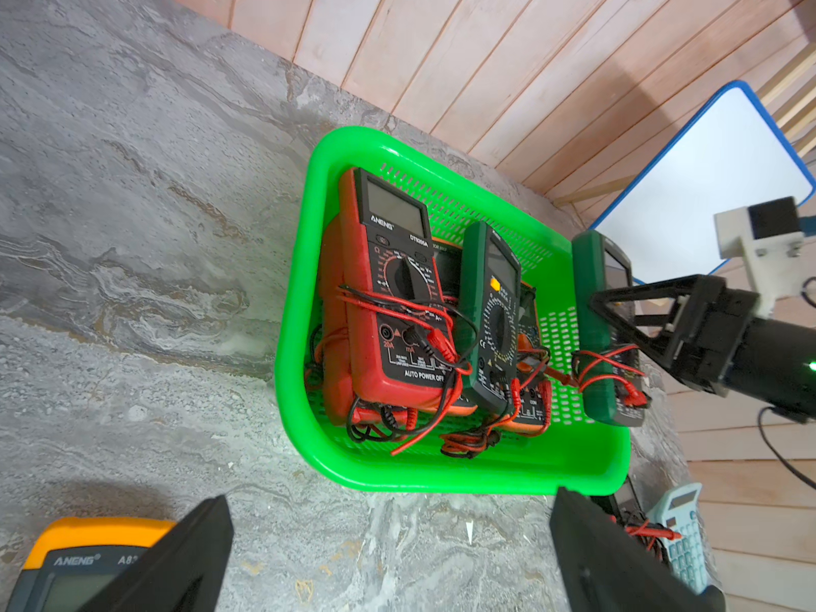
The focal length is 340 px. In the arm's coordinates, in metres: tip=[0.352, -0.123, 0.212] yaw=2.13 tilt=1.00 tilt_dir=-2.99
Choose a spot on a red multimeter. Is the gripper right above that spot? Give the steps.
Red multimeter: pixel (387, 266)
Spot straight below the gripper: (250, 487)
Offset right in the image ≈ 0.055 m
Offset up in the image ≈ 0.139 m
Image right, in the arm's axes = (cos(yaw), sin(yaw)) = (cos(2.13), sin(2.13)) = (-0.531, 0.848)
Image up, in the arm's axes = (-sin(yaw), cos(yaw)) = (-0.848, -0.531)
Move = offset right * image right + offset up * image up = 0.055 * (-0.531, 0.848) + 0.139 * (-0.848, -0.531) = (-0.147, -0.027) m
New position = tip + move = (0.352, -0.123) + (-0.147, -0.027) = (0.205, -0.150) m
Length of the move = sqrt((-0.147)^2 + (-0.027)^2) = 0.149 m
Lined up (within 0.02 m)? 0.149 >= 0.02, so no
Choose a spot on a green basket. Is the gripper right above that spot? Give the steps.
Green basket: pixel (578, 457)
Spot straight below the gripper: (250, 487)
Offset right in the image ≈ 0.313 m
Offset up in the image ≈ 0.022 m
Image right, in the arm's axes = (cos(yaw), sin(yaw)) = (cos(2.13), sin(2.13)) = (-0.531, 0.848)
Image up, in the arm's axes = (-sin(yaw), cos(yaw)) = (-0.848, -0.531)
Move = offset right * image right + offset up * image up = 0.313 * (-0.531, 0.848) + 0.022 * (-0.848, -0.531) = (-0.185, 0.254) m
New position = tip + move = (0.352, -0.123) + (-0.185, 0.254) = (0.167, 0.131) m
Length of the move = sqrt((-0.185)^2 + 0.254^2) = 0.314 m
Lined up (within 0.02 m)? 0.314 >= 0.02, so no
